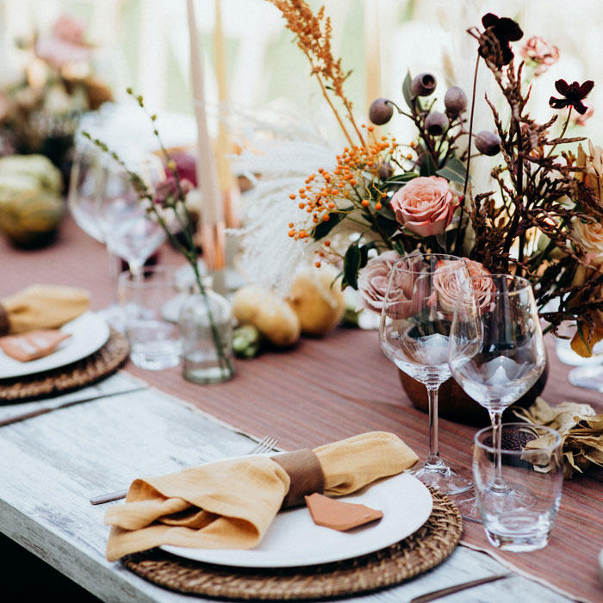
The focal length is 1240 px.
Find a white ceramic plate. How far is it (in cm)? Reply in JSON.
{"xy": [324, 540], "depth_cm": 107.8}
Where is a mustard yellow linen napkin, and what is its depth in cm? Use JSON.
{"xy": [239, 496], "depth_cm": 109.0}
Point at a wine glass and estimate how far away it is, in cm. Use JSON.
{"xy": [424, 341], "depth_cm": 117.7}
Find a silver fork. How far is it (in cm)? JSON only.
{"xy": [257, 450], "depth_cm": 130.9}
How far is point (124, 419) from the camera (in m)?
1.41
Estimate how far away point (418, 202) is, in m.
1.24
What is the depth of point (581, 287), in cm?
126.5
